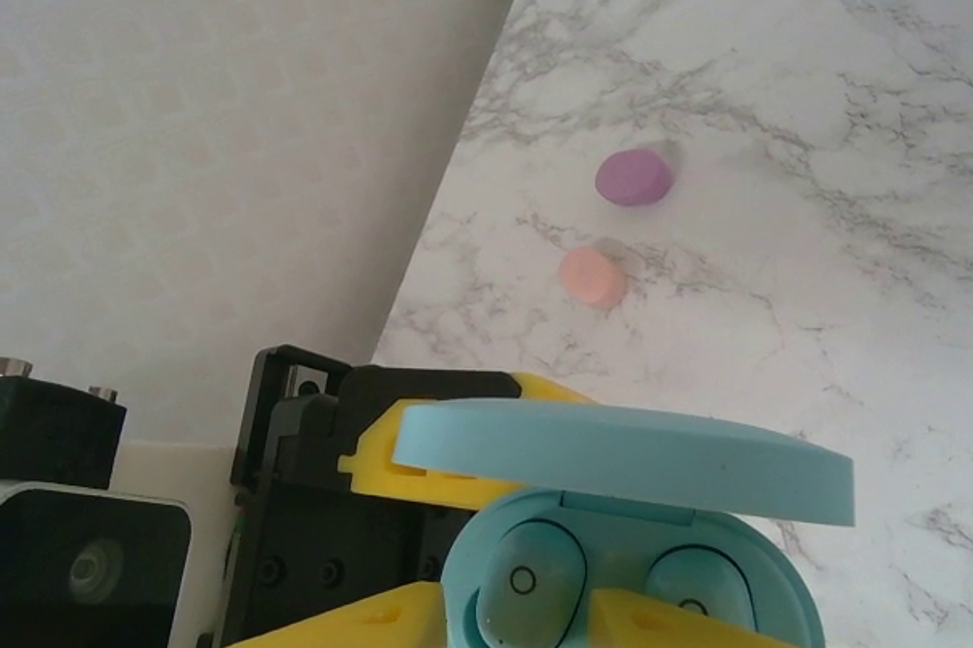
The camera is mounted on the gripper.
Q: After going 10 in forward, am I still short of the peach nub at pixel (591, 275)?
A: yes
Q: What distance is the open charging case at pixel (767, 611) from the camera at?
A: 3.5 in
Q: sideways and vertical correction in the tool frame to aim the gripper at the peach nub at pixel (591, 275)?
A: right by 2.2 in, down by 3.1 in
